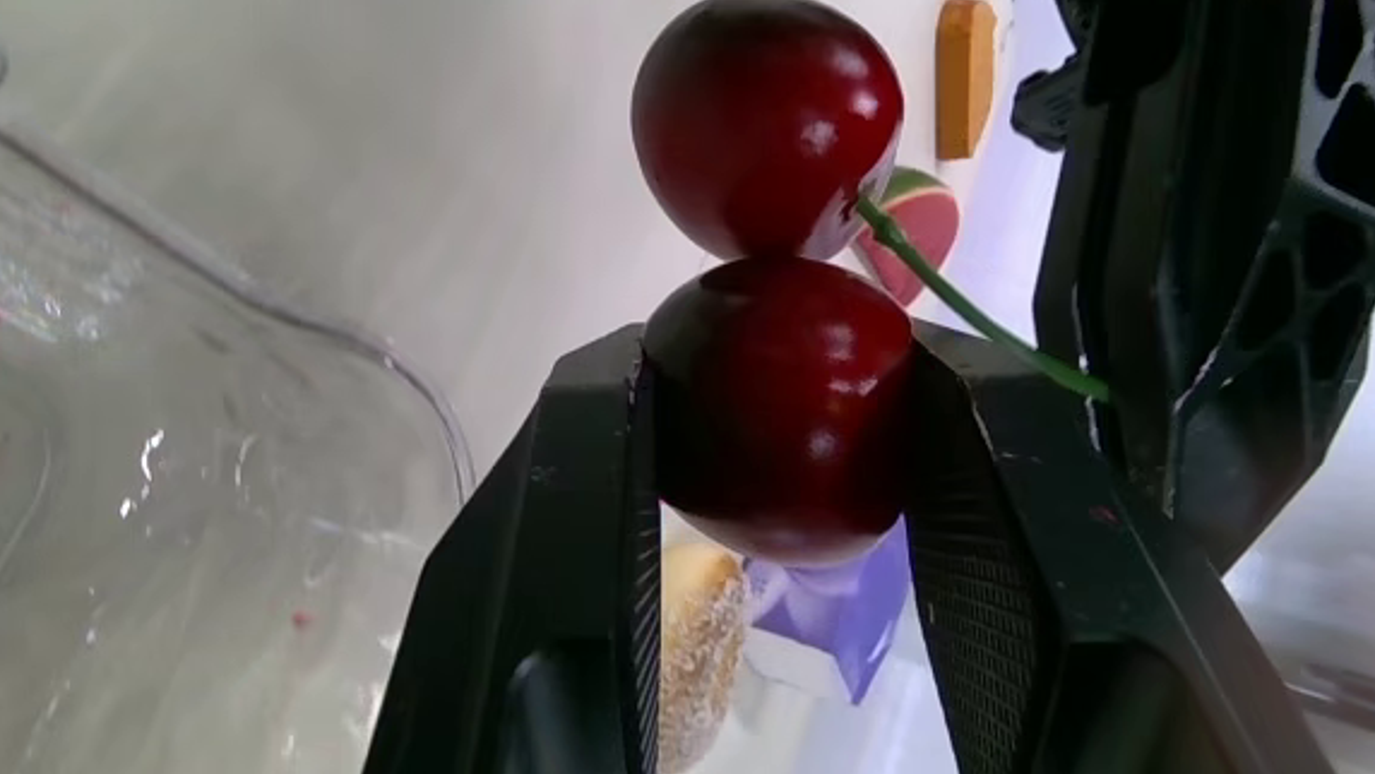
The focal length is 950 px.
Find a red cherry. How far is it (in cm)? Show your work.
Pixel: (768, 104)
Edge pixels: (633, 124), (897, 124)
Size in the image = 897 - 633 = 264 px
True size ≈ 2.8 cm
Depth = focal length × true size / size in the image = 950 × 2.8 / 264 = 10.1 cm
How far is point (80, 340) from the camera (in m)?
0.163
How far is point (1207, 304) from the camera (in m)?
0.091
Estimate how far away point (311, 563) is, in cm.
21.9
